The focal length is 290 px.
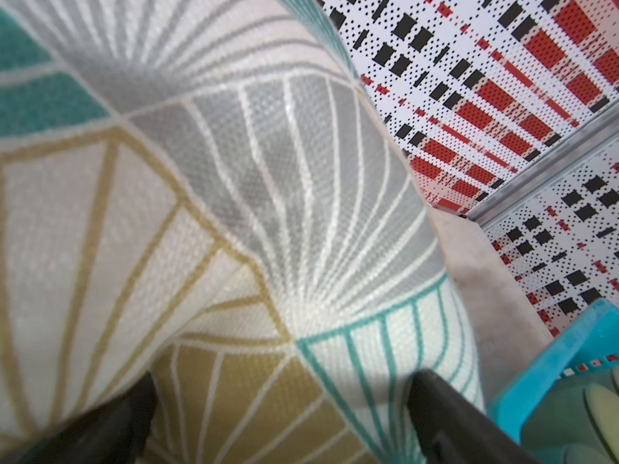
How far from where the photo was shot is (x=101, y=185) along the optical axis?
0.152 ft

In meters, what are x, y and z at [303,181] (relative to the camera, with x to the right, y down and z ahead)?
(-0.002, -0.011, 0.065)

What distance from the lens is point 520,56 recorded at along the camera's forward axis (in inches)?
16.41

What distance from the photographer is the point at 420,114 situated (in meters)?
0.455

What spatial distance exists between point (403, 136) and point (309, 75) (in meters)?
0.452

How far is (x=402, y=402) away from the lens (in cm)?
8.5

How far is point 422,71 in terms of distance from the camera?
1.320 feet

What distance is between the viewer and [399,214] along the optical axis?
0.083 meters

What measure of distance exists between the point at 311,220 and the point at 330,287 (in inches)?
0.65

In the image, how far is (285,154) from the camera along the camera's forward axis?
0.062m

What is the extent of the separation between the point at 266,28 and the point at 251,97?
0.018 metres

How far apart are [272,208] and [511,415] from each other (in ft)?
0.534

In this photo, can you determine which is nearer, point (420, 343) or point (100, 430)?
point (100, 430)

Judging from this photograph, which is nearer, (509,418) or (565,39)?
(509,418)

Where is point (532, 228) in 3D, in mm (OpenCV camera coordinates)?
(420, -7, 598)

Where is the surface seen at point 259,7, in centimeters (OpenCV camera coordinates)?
(-1.2, -4.9, 6.5)

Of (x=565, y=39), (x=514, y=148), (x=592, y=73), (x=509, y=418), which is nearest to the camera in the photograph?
(x=509, y=418)

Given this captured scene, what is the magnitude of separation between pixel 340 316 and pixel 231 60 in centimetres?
6.0

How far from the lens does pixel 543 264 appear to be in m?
0.576

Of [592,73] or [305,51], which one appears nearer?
[305,51]

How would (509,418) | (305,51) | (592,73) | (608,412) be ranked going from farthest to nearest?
(592,73), (608,412), (509,418), (305,51)

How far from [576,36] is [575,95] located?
0.338ft

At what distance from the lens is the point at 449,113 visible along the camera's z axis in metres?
0.465
